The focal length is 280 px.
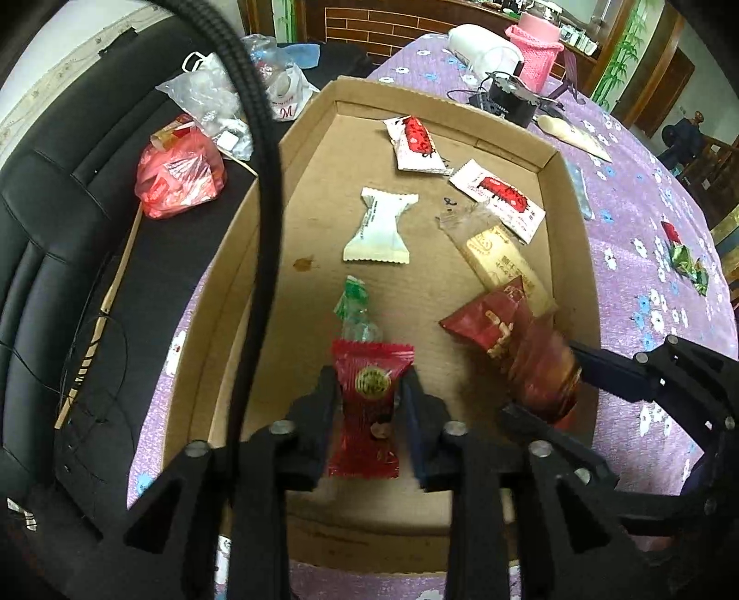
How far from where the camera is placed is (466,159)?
0.648 ft

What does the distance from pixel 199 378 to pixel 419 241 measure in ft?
0.461

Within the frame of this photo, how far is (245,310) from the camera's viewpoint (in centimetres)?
14.5

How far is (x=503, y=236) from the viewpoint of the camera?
161mm

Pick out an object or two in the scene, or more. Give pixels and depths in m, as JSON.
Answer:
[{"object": "red candy", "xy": [366, 406], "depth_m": 0.108}]

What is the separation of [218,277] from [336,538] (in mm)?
135

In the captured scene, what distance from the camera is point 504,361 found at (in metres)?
0.118

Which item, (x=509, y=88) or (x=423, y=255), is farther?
(x=509, y=88)

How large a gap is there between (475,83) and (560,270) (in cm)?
29.0

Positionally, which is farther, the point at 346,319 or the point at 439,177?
the point at 439,177

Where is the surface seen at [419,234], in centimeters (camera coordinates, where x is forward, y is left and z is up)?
(16.6, -3.2, 4.2)

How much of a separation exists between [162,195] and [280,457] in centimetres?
67.8

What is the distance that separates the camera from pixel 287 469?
0.063 m

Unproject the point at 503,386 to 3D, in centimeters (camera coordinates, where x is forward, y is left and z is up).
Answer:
(14.0, -7.6, -4.5)

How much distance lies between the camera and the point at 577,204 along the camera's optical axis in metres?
0.154

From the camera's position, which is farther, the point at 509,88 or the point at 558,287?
the point at 509,88

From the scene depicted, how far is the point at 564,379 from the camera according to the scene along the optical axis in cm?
9.4

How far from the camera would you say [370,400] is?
0.108 m
